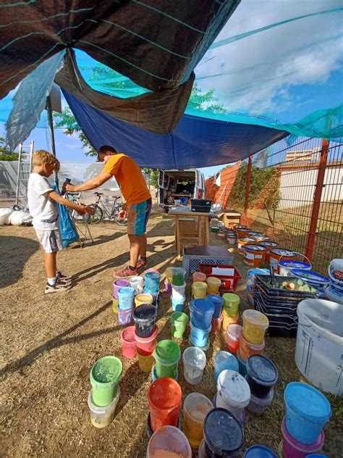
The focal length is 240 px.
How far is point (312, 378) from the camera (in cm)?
107.7
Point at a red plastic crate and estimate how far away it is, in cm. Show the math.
Position in the image: (224, 279)
Opposite edges: (200, 264), (236, 284)
Size in the image = sqrt((236 - 200)**2 + (284 - 264)**2) = 41 px
Actual size ~ 30.7 cm
Depth = focal length * actual size / size in the image = 240 * 30.7 / 41 = 179.7 cm
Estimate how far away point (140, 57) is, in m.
0.88
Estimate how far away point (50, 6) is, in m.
0.69
